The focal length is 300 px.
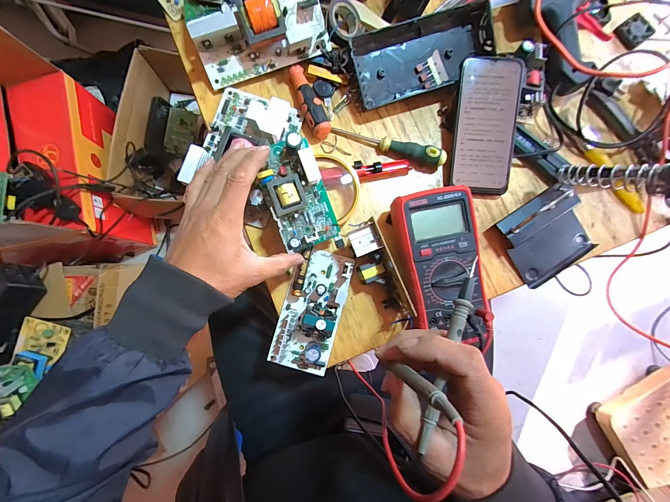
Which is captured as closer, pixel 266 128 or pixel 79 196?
pixel 266 128

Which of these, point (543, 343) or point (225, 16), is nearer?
point (225, 16)

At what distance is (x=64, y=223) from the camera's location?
25.31 inches

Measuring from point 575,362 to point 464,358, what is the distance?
1.04m

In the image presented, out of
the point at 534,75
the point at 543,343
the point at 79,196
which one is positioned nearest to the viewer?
the point at 534,75

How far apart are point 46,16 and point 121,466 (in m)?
1.17

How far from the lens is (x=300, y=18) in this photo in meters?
0.38

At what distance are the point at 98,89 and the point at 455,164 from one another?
110.9cm

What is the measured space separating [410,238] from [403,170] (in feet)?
0.36

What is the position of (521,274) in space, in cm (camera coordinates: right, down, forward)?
(24.3, 3.1, 38.7)

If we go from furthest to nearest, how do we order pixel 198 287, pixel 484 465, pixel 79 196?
pixel 79 196, pixel 198 287, pixel 484 465

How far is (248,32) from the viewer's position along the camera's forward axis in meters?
0.35

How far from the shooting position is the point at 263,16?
13.35 inches

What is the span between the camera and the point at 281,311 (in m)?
0.37

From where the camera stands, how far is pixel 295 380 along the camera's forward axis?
44.4 centimetres

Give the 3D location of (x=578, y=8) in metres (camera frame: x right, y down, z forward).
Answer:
(0.314, -0.313, 0.383)

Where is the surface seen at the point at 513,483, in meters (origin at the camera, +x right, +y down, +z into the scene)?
(0.133, 0.173, 0.221)

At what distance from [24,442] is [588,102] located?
2.253 feet

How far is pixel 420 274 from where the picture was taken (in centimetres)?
34.0

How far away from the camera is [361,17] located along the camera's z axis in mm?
391

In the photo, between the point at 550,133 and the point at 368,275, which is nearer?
the point at 368,275

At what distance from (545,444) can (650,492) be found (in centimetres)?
23.7

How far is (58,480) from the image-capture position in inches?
8.00
